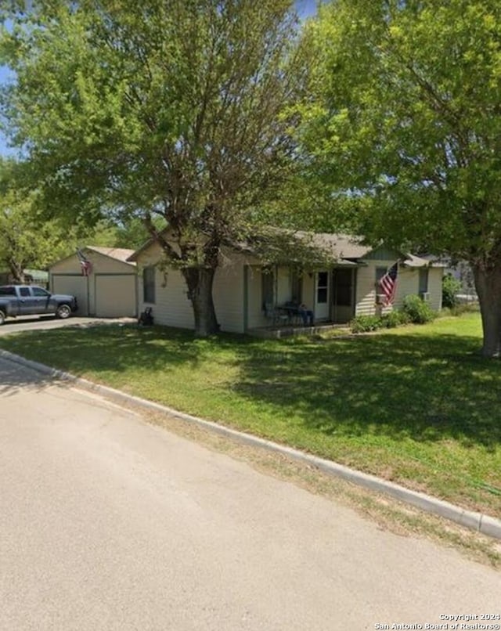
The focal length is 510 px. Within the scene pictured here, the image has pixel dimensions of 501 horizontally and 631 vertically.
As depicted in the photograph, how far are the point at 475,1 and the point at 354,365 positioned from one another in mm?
6747

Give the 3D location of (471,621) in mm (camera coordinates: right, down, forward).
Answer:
(1315, 1818, 3021)

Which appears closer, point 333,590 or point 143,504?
point 333,590

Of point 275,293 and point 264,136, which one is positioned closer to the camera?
point 264,136

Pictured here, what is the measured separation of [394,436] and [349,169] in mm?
5086

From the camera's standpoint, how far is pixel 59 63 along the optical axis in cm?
1023

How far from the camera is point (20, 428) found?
6770 millimetres

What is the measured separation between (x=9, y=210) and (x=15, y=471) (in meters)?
28.8

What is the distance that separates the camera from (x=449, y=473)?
16.4 feet

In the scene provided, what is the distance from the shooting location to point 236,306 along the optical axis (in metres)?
17.2

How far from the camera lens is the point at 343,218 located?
10.6 m

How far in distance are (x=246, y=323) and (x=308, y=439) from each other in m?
10.9

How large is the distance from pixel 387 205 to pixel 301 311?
891 cm

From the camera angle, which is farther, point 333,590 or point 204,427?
point 204,427

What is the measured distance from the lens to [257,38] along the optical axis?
40.4 feet

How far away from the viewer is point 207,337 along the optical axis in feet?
49.8

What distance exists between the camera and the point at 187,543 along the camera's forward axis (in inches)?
151

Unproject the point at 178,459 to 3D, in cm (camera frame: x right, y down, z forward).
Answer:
(-80, 160, 564)

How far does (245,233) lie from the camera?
14.2m

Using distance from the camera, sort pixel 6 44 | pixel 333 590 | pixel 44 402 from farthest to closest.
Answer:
pixel 6 44 > pixel 44 402 > pixel 333 590

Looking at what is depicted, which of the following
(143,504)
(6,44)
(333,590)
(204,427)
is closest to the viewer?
(333,590)

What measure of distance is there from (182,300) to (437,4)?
42.3ft

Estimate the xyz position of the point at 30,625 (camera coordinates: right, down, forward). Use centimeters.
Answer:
(-126, 177, 290)
